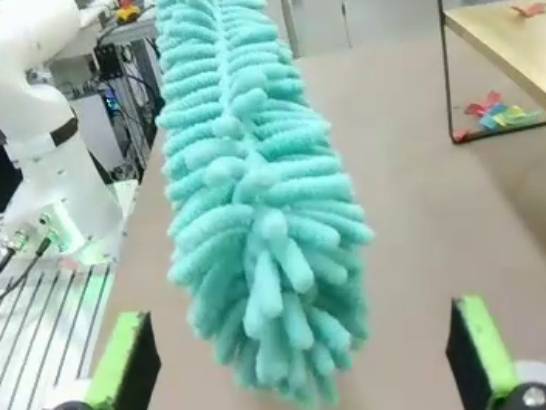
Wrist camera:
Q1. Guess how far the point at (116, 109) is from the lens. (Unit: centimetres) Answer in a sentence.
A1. From the viewpoint of this photo, the point at (116, 109) is 236 centimetres away.

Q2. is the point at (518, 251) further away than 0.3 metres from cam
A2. Yes

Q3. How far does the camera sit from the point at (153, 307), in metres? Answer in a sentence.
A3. Looking through the camera, the point at (153, 307) is about 0.52 metres away.

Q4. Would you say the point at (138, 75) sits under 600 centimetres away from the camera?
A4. Yes

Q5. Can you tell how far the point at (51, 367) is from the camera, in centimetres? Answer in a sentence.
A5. Looking through the camera, the point at (51, 367) is about 67 centimetres away.

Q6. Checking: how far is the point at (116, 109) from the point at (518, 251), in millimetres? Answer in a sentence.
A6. The direct distance between the point at (116, 109) and the point at (518, 251) works out to 2153 millimetres.

